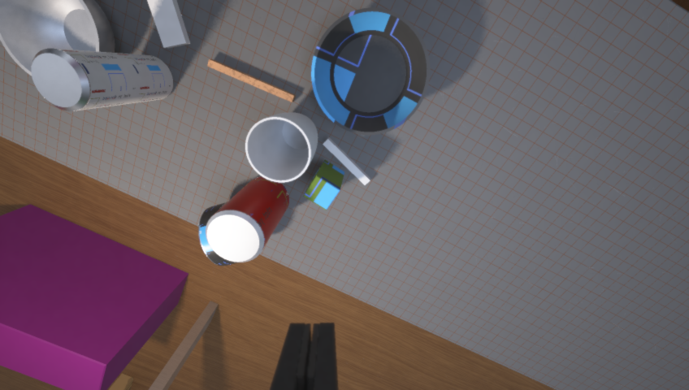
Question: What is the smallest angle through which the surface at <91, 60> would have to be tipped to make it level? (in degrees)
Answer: 90

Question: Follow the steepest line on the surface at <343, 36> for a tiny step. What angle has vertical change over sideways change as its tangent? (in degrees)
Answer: 71

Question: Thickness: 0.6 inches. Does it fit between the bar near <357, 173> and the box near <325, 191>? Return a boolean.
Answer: false

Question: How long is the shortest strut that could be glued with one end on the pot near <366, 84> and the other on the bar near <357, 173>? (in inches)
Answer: 1.6

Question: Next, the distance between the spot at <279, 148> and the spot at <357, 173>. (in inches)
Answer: 4.2

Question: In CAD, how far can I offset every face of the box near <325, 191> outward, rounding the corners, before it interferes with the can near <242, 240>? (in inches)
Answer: 1.7

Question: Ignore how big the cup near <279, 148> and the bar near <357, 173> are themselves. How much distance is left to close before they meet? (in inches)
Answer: 0.4

